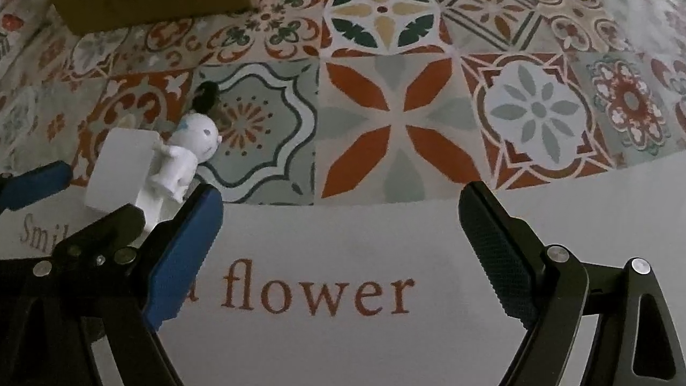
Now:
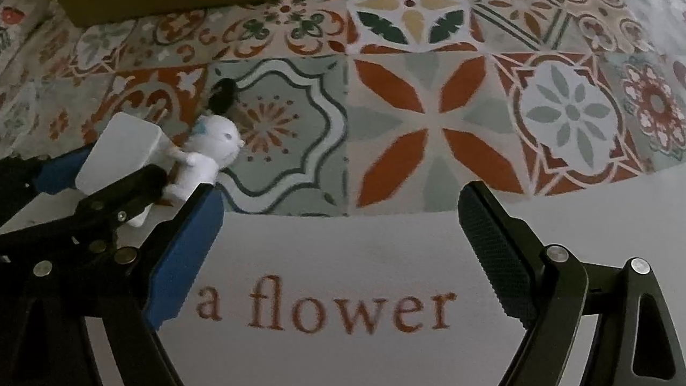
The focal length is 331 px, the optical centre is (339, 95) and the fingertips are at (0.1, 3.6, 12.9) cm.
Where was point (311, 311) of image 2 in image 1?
[279, 293]
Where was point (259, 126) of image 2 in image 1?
[237, 124]
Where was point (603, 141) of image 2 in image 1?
[570, 137]
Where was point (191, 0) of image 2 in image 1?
[180, 9]
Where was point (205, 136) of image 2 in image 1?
[186, 132]
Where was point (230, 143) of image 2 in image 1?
[209, 139]
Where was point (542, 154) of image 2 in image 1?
[505, 149]
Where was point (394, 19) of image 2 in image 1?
[367, 25]
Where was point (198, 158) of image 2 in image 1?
[179, 151]
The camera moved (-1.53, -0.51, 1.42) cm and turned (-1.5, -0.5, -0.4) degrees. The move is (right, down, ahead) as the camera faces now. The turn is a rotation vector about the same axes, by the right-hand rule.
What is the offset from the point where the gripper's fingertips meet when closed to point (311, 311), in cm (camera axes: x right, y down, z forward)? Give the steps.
In image 1: (279, 293)
Lens distortion: too large to triangulate
Depth ≈ 11.9 cm
Right of the camera ≈ -1.2 cm
Down from the camera ≈ 9.2 cm
Offset = (right, down, depth) - fingertips = (-1.2, 9.2, 11.9) - (0.1, 3.6, 12.9) = (-1.3, 5.6, -1.0) cm
Would closing now pinch that exact spot? no
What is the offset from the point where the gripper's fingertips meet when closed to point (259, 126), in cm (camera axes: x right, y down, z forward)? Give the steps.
In image 1: (237, 124)
Lens distortion: too large to triangulate
Depth ≈ 17.7 cm
Right of the camera = (x - centre x) × depth / focal length = (259 - 339) × 17.7 / 331 = -4.3 cm
Down from the camera = (y - centre y) × depth / focal length = (126 - 95) × 17.7 / 331 = 1.7 cm
Offset = (right, down, depth) - fingertips = (-4.3, 1.7, 17.7) - (0.1, 3.6, 12.9) = (-4.4, -1.9, 4.8) cm
Would closing now pinch that exact spot? no
